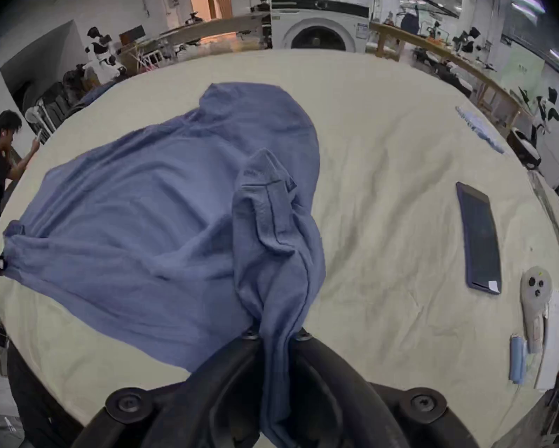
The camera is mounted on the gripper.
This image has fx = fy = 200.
Find the distance between the spot at pixel <227, 161> and the camera. Answer in a sentence.
Answer: The spot at pixel <227, 161> appears at a camera distance of 0.232 m.
Find the distance between the spot at pixel <352, 235> and the camera. Answer in a sentence.
Answer: The spot at pixel <352, 235> appears at a camera distance of 0.192 m.
Find the distance between the spot at pixel <381, 282> and the camera. Answer in a sentence.
Answer: The spot at pixel <381, 282> appears at a camera distance of 0.167 m.
Find the distance between the spot at pixel <425, 154> and the camera. Answer in a sentence.
Answer: The spot at pixel <425, 154> appears at a camera distance of 0.256 m.
Find the distance between the spot at pixel <303, 114> and the camera. Answer in a sentence.
Answer: The spot at pixel <303, 114> appears at a camera distance of 0.265 m.
Find the distance between the spot at pixel <377, 298> and the camera. Answer in a sentence.
Answer: The spot at pixel <377, 298> appears at a camera distance of 0.160 m.
Where along the depth axis is the spot at pixel <340, 250>, counting from the camera? Answer in a sentence.
Answer: In camera coordinates, the spot at pixel <340, 250> has a depth of 0.185 m.
